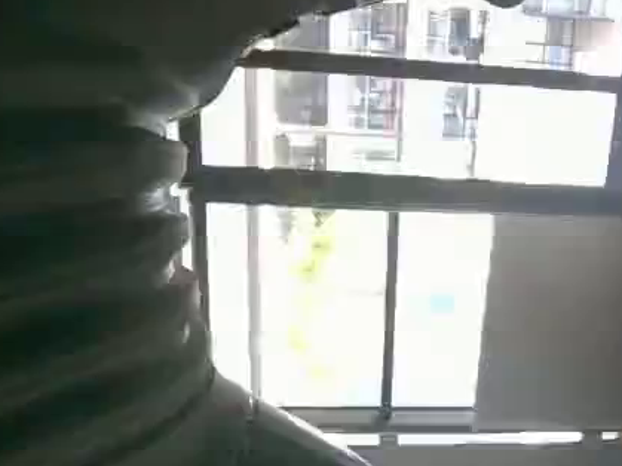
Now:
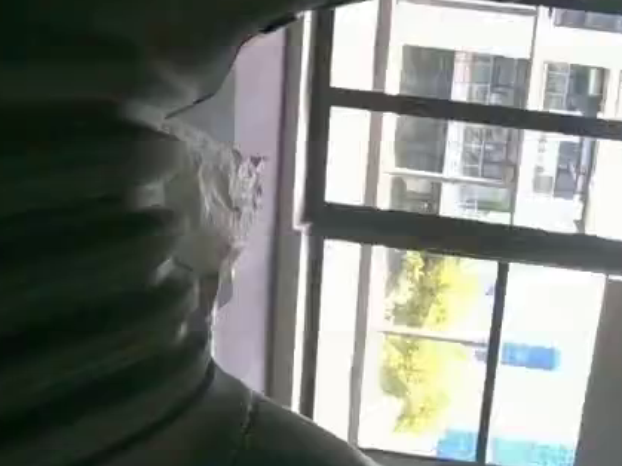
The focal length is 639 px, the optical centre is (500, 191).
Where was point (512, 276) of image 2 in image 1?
[403, 225]
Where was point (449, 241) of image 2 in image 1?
[338, 195]
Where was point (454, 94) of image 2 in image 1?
[334, 43]
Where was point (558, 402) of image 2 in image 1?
[455, 341]
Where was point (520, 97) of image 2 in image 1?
[401, 42]
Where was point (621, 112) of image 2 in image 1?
[503, 54]
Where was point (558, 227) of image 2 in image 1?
[449, 174]
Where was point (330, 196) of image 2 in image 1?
[208, 159]
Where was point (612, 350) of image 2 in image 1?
[504, 286]
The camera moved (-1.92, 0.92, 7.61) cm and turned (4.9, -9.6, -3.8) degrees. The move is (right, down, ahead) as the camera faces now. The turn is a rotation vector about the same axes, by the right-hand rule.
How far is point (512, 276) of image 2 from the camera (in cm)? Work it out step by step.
Match in image 1: (403, 225)
Lens distortion: small
With the camera's turn undone = (403, 225) rotated by (-4.9, 9.6, 3.8) degrees = (507, 277)
Disparity in x = 507 - 512 = -5 px, too small to triangulate
Depth ~ 286.7 cm
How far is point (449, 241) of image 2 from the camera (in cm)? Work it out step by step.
Match in image 1: (338, 195)
Lens distortion: small
With the camera's turn undone = (338, 195) rotated by (-4.9, 9.6, 3.8) degrees = (446, 242)
Disparity in x = 446 - 449 = -3 px, too small to triangulate
Depth ~ 283.1 cm
